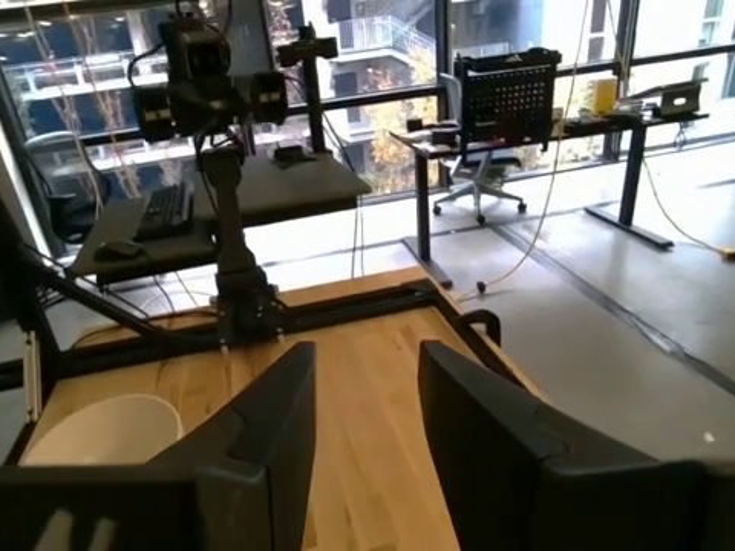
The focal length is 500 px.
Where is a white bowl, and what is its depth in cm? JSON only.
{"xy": [124, 429], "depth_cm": 52.8}
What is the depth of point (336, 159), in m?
1.61
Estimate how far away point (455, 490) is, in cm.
8.5
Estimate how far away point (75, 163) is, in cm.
364.1
